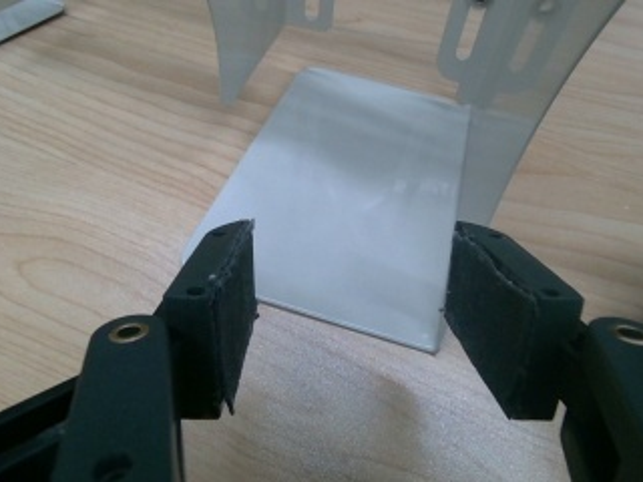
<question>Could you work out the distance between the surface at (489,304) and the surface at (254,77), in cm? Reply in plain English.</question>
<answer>The distance from the surface at (489,304) to the surface at (254,77) is 17 cm.</answer>
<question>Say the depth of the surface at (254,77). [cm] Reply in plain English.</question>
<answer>Along the camera's viewing axis, the surface at (254,77) is 22 cm out.</answer>
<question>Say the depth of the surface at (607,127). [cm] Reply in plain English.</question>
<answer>The surface at (607,127) has a depth from the camera of 21 cm.</answer>
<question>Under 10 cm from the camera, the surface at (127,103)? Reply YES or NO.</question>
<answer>NO.</answer>
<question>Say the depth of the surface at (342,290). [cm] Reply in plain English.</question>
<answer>From the lens, the surface at (342,290) is about 14 cm away.</answer>
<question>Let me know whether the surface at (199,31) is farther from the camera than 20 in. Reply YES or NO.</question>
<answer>NO.</answer>
